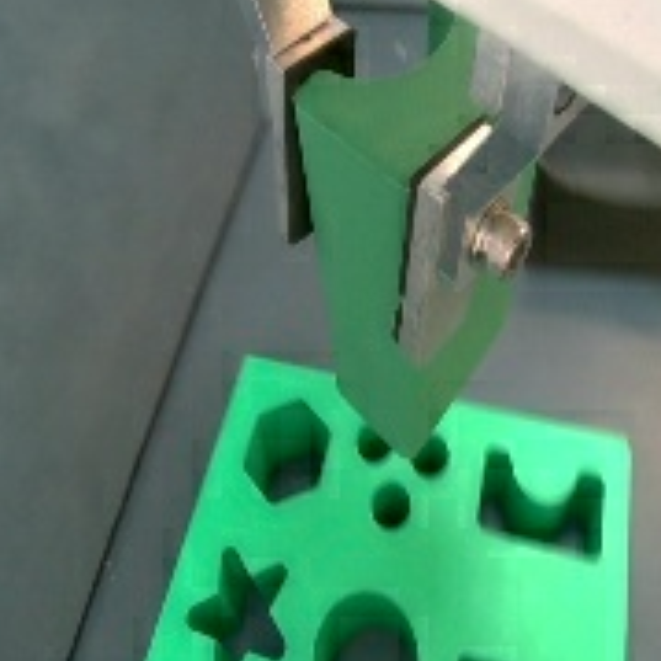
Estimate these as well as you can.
1. If you measured straight from the spot at pixel [20, 618] to the spot at pixel [607, 20] with a ruler, what would you get?
The actual distance between the spot at pixel [20, 618] and the spot at pixel [607, 20] is close to 37.8cm.
2. Which is further off, the spot at pixel [20, 618] or the spot at pixel [300, 356]?
Out of the spot at pixel [20, 618] and the spot at pixel [300, 356], the one further from the camera is the spot at pixel [300, 356].
3. What's the straight distance from the spot at pixel [540, 640] over to the spot at pixel [12, 312]?
Between the spot at pixel [540, 640] and the spot at pixel [12, 312], the distance is 34.2cm.
4. Does the camera see the spot at pixel [540, 640] from a shorter distance than the spot at pixel [607, 20]? True or false?
False.
5. What's the depth to the spot at pixel [644, 548]?
The distance from the camera to the spot at pixel [644, 548] is 33.1cm.
6. What's the length of the vector from the spot at pixel [644, 548] to the spot at pixel [300, 356]?
The segment joining the spot at pixel [644, 548] and the spot at pixel [300, 356] has a length of 24.2cm.
7. What's the distance from my viewpoint to the spot at pixel [12, 312]?
The camera sees the spot at pixel [12, 312] at a depth of 36.7cm.
8. What's the camera's distance to the spot at pixel [378, 197]?
Relative to the camera, the spot at pixel [378, 197] sits at a depth of 12.7cm.
